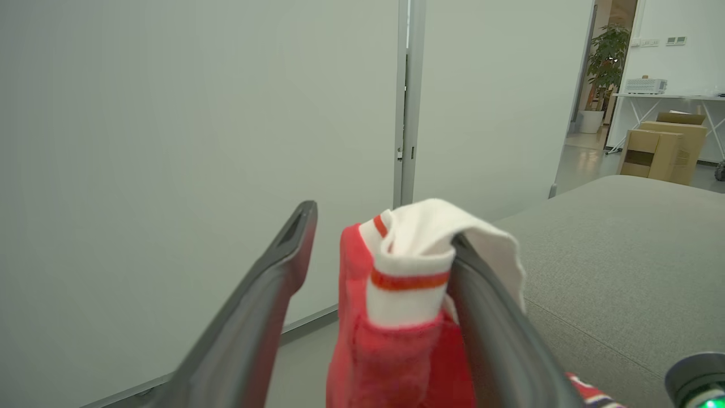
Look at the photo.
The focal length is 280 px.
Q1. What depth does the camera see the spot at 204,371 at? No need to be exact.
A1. Estimated at 5 cm.

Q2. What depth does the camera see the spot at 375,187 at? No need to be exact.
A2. Estimated at 75 cm.

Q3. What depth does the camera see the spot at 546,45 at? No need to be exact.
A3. Estimated at 100 cm.

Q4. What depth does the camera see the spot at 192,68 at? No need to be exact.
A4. Estimated at 45 cm.

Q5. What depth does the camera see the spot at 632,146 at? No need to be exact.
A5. Estimated at 216 cm.

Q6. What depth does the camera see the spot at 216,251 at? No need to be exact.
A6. Estimated at 56 cm.

